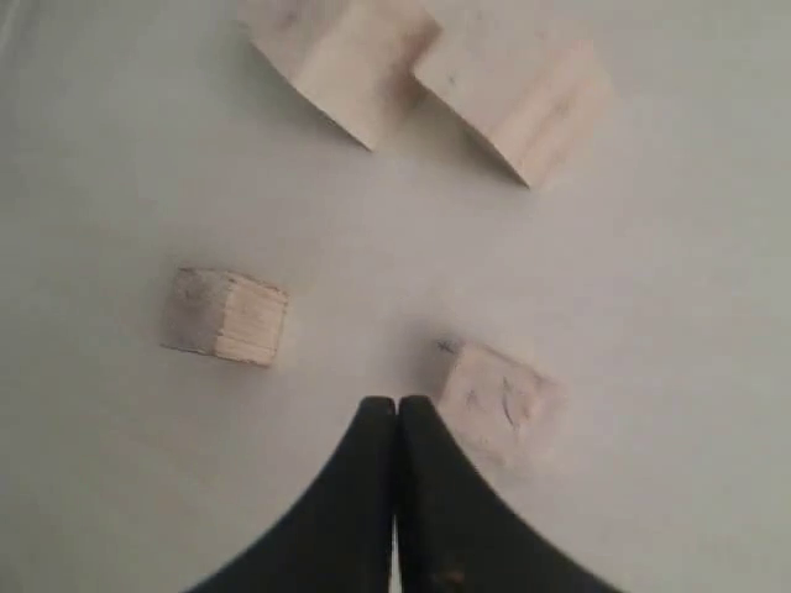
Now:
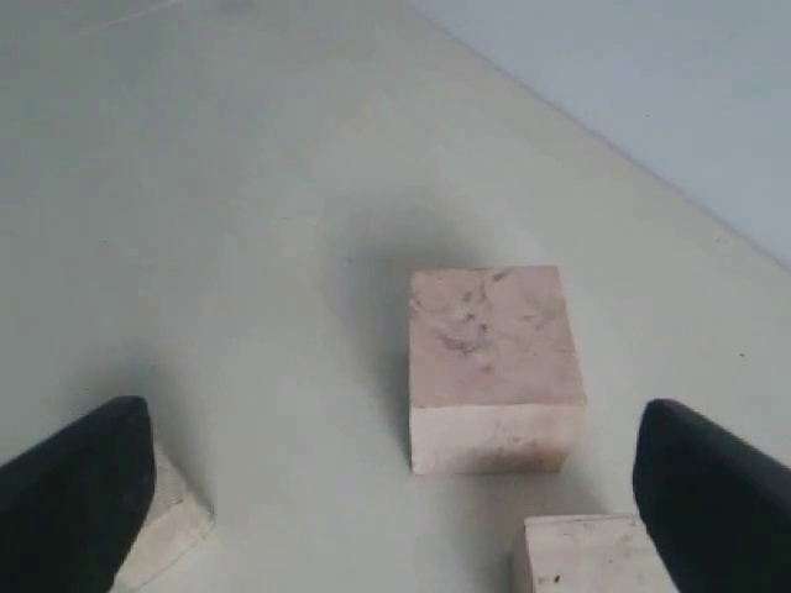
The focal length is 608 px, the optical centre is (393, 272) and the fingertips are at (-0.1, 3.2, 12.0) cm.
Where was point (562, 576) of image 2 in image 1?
[456, 77]
